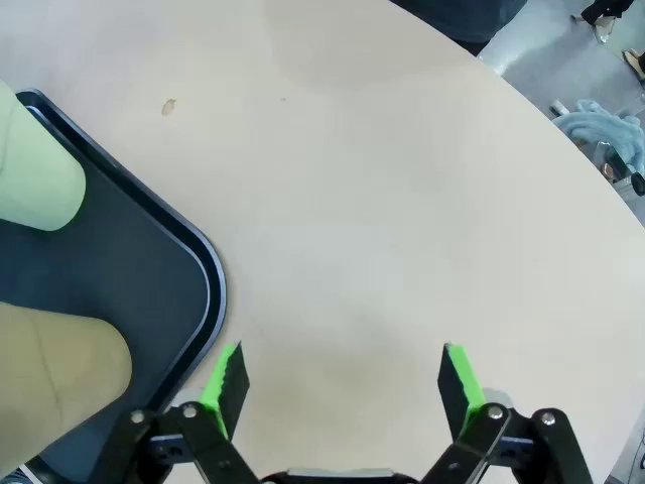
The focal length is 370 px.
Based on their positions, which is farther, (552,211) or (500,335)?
(552,211)

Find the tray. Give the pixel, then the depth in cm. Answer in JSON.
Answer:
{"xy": [208, 283], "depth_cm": 24.8}

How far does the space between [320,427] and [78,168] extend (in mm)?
277

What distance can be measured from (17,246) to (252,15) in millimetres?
306

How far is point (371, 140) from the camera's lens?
283 millimetres

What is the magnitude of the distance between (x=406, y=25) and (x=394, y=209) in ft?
0.664

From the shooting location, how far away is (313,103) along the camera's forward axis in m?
0.283

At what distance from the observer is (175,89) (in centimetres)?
27.3

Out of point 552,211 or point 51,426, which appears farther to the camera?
point 552,211

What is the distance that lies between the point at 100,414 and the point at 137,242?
140 mm

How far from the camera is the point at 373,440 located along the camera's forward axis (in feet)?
0.803

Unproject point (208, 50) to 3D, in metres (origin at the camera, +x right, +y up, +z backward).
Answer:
(-0.105, 0.183, -0.282)

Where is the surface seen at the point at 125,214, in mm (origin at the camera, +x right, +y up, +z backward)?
(-153, 29, -249)

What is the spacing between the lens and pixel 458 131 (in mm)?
294

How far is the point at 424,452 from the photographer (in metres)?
0.247

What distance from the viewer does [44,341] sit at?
0.427 feet

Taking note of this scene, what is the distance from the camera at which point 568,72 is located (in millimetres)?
1477

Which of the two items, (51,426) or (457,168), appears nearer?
(51,426)
